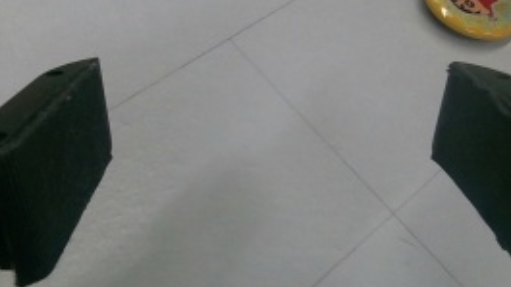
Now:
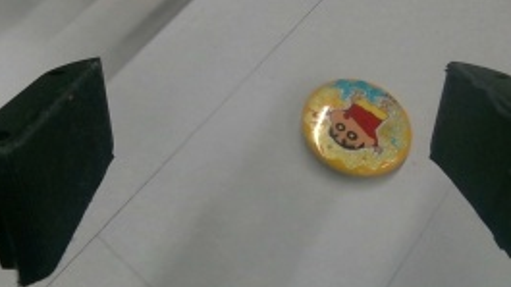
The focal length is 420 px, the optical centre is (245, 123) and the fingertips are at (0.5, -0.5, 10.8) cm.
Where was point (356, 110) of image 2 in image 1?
out of view
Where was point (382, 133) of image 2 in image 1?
[496, 8]
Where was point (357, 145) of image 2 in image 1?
[474, 11]
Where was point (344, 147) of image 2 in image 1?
[462, 10]
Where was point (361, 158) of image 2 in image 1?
[476, 21]
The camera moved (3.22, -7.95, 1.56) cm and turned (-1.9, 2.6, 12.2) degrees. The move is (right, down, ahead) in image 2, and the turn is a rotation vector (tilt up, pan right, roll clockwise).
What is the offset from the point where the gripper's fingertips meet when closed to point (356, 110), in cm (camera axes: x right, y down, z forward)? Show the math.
In image 1: out of view, so can't triangulate
Depth by eye ~ 16.8 cm
Right of the camera = (x - centre x) * depth / focal length = (356 - 245) * 16.8 / 420 = 4.4 cm
Down from the camera = (y - centre y) * depth / focal length = (110 - 123) * 16.8 / 420 = -0.5 cm
Offset = (right, down, depth) - fingertips = (4.4, -0.5, 16.8) - (0.5, -0.5, 10.8) = (3.9, 0.0, 6.0) cm
Between the fingers? no
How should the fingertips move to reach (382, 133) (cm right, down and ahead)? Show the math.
In image 1: (496, 8)
Lens distortion: small
Without the rotation = (496, 8) rotated by (1.9, -2.6, -12.2) degrees = (443, -52)
Parallax in y = -52 - 133 = -185 px
Pixels from centre = -52 - 123 = -175 px
Depth = (focal length * move down - pixels from centre * move ahead) / parallax = (420 * (-7.95) - (-175) * 1.56) / (-185) = (-3339 - (-273)) / (-185) = -3066 / (-185) = 16.6 cm
Right of the camera = (x - centre x) * depth / focal length = (382 - 245) * 16.6 / 420 = 5.4 cm
Down from the camera = (y - centre y) * depth / focal length = (133 - 123) * 16.6 / 420 = 0.4 cm
Offset = (right, down, depth) - fingertips = (5.4, 0.4, 16.6) - (0.5, -0.5, 10.8) = (4.9, 0.9, 5.8) cm
Between the fingers? no
